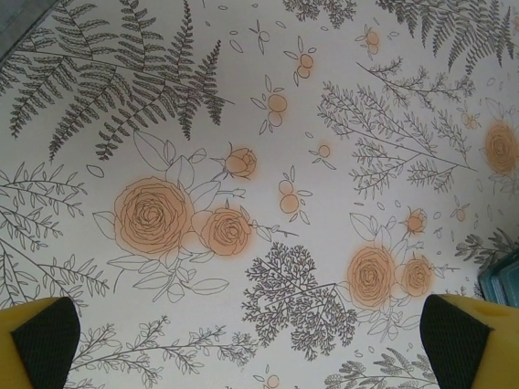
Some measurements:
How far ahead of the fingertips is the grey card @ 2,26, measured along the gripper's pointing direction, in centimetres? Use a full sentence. Along the tool axis, the grey card @ 2,26 sits beyond the tool tip by 10.6 cm.
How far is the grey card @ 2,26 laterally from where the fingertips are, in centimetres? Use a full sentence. The sideways correction needed to align the end effector with the grey card @ 2,26 is 11.2 cm left.
